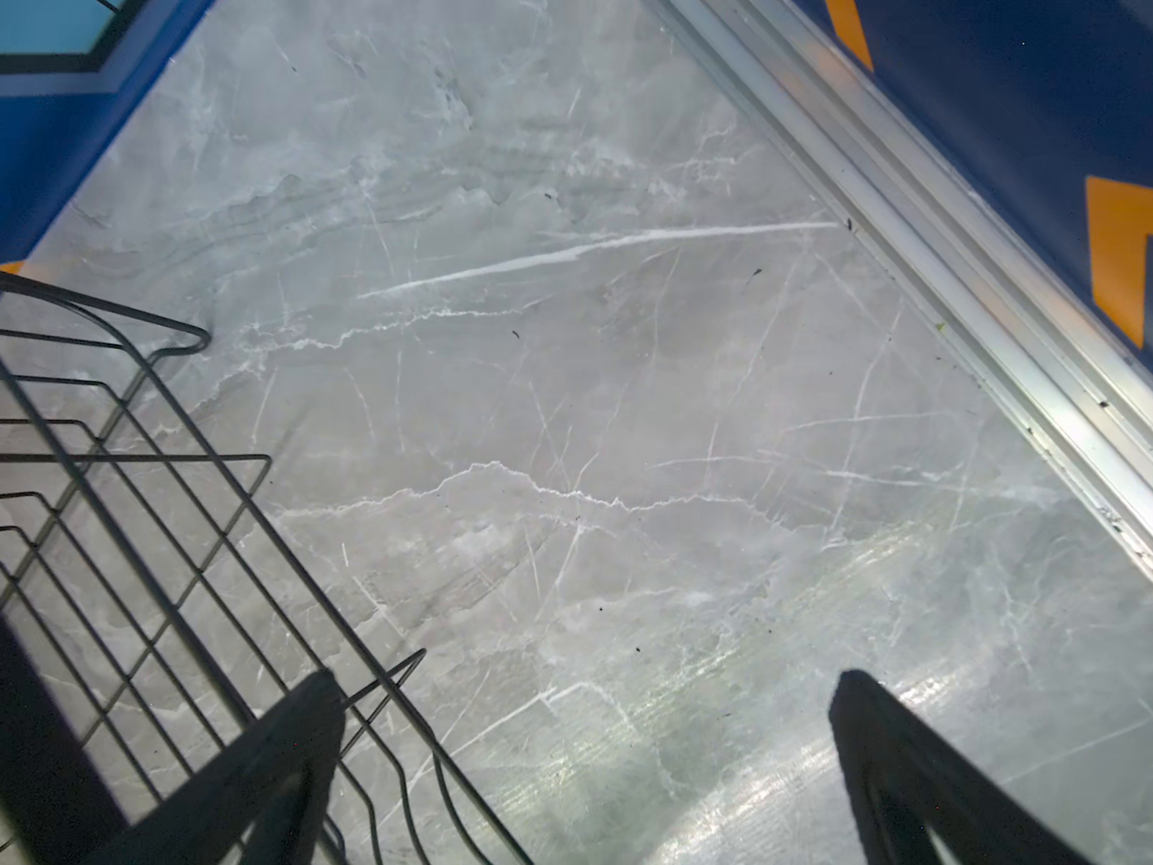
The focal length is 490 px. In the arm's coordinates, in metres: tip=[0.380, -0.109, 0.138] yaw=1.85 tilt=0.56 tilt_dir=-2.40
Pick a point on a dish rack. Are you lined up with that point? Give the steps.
Dish rack: pixel (156, 680)
Where the gripper would land: (666, 549)
Error right in the picture ≈ -0.306 m
Error up in the picture ≈ -0.089 m
Picture right, in the arm's axes = (cos(yaw), sin(yaw)) = (cos(1.85), sin(1.85)) = (-0.276, 0.961)
Picture up, in the arm's axes = (-sin(yaw), cos(yaw)) = (-0.961, -0.276)
Move = error right * picture right + error up * picture up = -0.306 * (-0.276, 0.961) + (-0.089) * (-0.961, -0.276) = (0.170, -0.270) m
Goal = tip + move = (0.380, -0.109) + (0.170, -0.270) = (0.550, -0.379) m
Length of the move = sqrt(0.170^2 + (-0.270)^2) = 0.319 m
Lined up (within 0.02 m)? 0.319 >= 0.02, so no
